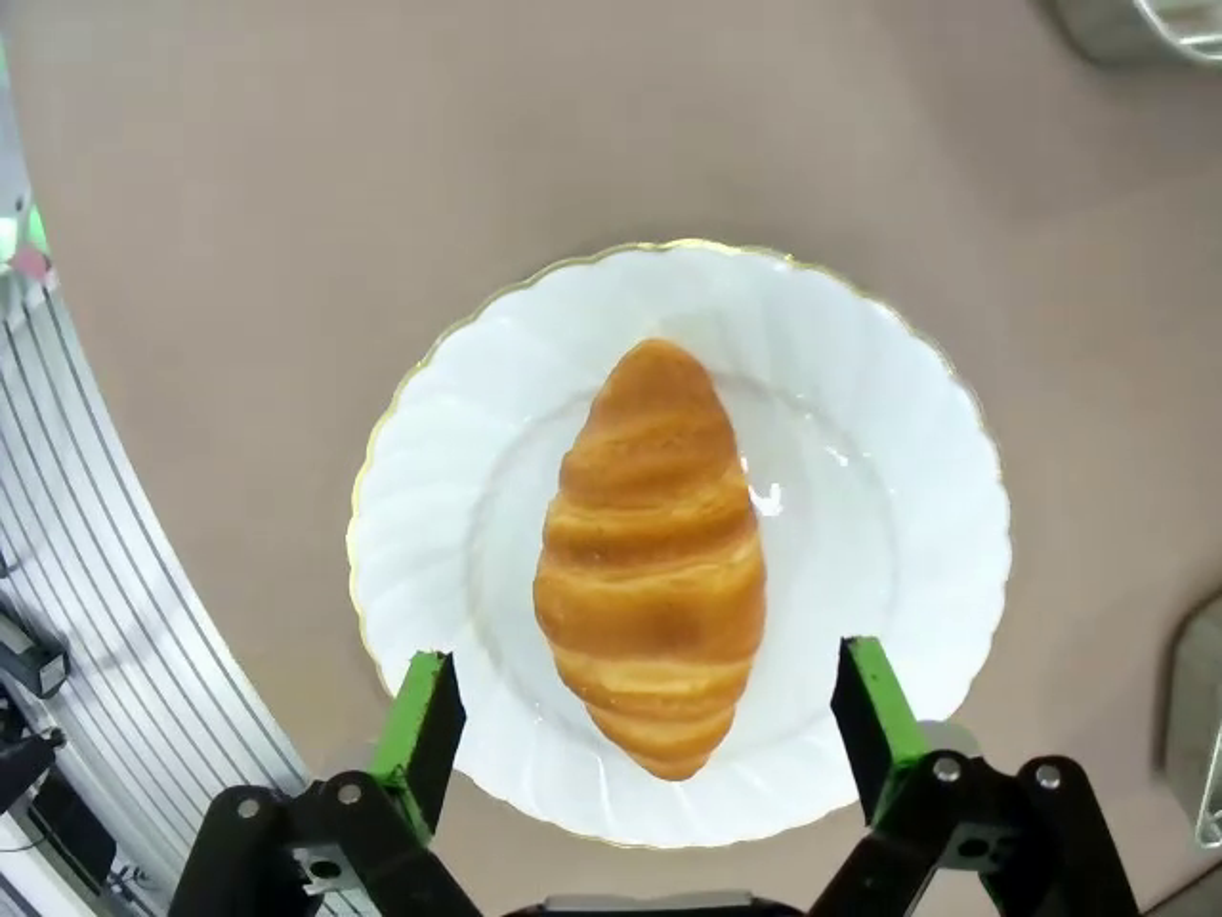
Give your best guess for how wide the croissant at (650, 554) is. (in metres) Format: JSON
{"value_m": 0.064}
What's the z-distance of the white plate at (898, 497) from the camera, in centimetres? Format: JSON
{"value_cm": 20.9}
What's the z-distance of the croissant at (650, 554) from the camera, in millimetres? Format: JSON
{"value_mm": 181}
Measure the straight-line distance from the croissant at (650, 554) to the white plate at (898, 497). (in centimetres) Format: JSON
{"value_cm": 8.8}
